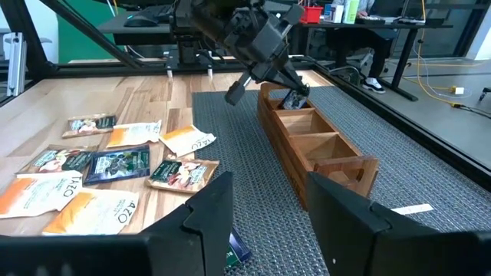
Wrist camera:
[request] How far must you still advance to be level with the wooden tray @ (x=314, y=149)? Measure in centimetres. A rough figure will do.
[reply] 21 centimetres along the approach axis.
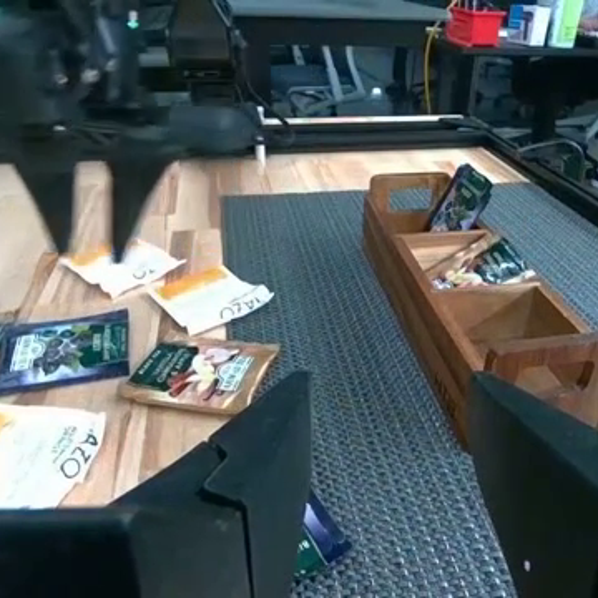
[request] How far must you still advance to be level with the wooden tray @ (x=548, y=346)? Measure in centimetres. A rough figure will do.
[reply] 13 centimetres along the approach axis.
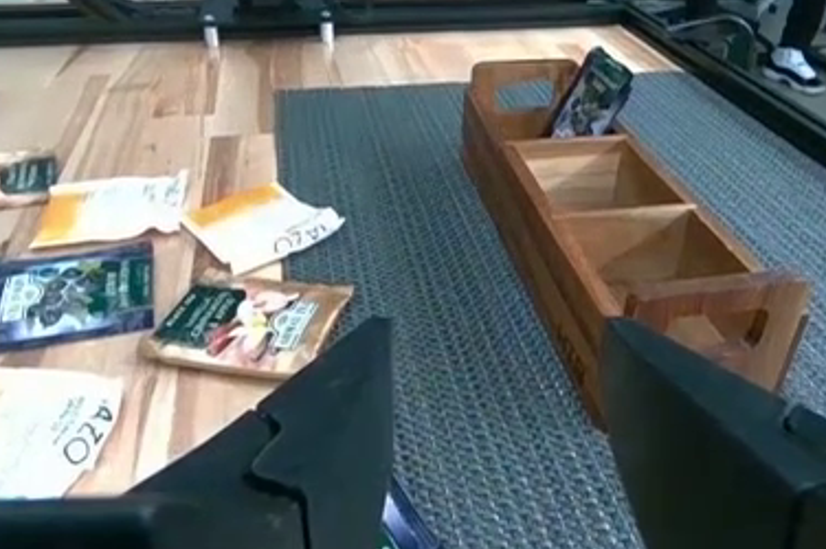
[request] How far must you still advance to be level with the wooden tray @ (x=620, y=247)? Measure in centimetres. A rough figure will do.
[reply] 21 centimetres along the approach axis.
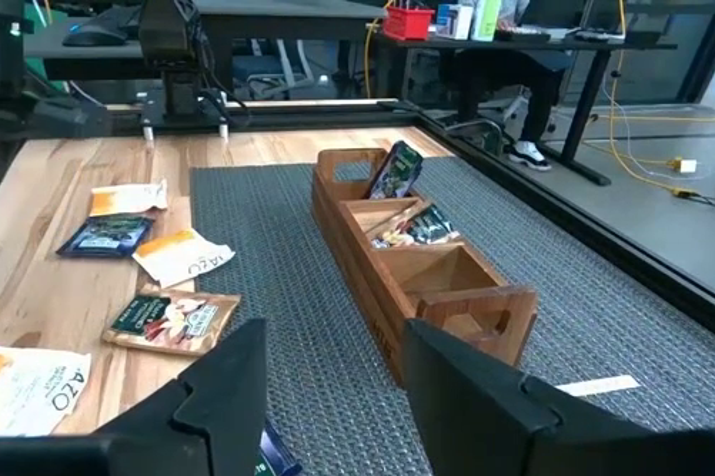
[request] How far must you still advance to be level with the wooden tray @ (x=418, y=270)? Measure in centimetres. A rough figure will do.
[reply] 21 centimetres along the approach axis.
